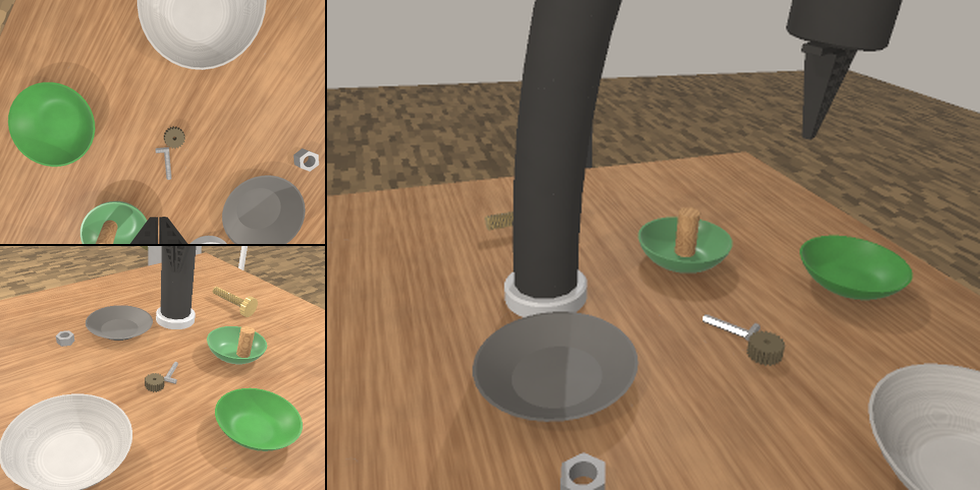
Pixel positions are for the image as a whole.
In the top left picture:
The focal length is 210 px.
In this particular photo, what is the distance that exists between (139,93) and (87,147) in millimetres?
121

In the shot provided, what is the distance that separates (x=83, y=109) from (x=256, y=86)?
28.8 cm

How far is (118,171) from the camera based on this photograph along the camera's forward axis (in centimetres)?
37.0

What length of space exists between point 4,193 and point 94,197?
0.16m

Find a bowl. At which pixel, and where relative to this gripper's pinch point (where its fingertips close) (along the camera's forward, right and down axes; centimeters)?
(115, 214), offset (23.2, -8.2, 9.7)

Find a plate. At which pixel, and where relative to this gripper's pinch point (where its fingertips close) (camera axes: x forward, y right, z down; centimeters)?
[263,211], offset (23.7, 18.9, 9.5)

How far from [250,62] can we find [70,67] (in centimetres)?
29.5

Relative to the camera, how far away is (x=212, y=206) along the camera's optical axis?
385 mm

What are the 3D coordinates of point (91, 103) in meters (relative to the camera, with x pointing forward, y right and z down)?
(0.350, -0.119, -0.030)

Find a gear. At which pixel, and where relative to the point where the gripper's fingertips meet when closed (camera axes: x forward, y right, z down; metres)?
(175, 140), offset (0.200, 0.024, -0.039)

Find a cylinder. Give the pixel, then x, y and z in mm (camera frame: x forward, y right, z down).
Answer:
[107,233], at (348, -91, 184)

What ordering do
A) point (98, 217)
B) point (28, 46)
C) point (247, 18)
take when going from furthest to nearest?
point (98, 217), point (28, 46), point (247, 18)

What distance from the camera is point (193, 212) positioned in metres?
0.39

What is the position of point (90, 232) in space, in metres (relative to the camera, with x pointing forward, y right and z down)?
(0.369, -0.126, 0.195)

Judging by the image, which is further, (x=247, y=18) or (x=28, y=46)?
(x=28, y=46)

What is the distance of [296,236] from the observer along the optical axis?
398mm

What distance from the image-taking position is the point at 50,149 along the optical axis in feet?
1.14

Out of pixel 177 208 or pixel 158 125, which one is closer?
pixel 158 125

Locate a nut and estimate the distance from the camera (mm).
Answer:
[310, 162], 367 mm

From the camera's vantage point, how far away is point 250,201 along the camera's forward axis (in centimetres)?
38.0

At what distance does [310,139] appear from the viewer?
368 mm

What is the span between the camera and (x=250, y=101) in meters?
0.35

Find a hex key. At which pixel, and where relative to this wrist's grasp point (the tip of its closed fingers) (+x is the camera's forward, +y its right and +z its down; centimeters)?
(167, 160), offset (21.4, 1.1, -0.3)
